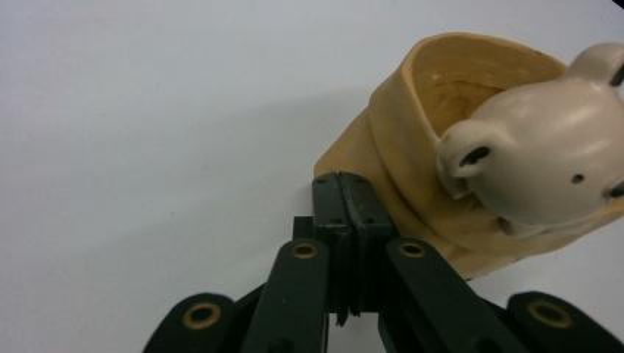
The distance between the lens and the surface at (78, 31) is 6.7 inches.
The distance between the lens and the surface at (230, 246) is 5.1 inches.
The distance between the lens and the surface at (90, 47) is 6.6 inches.
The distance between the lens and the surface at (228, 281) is 4.8 inches.
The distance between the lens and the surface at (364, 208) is 3.4 inches.
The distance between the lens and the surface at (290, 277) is 2.5 inches.
